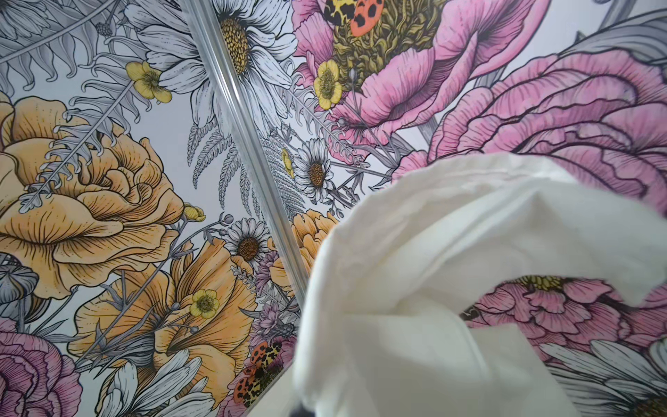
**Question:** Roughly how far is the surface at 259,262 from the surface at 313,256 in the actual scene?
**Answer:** roughly 5.4 in

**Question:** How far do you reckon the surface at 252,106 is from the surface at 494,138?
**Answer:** roughly 18.0 in

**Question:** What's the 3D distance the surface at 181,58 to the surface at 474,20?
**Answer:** roughly 19.6 in

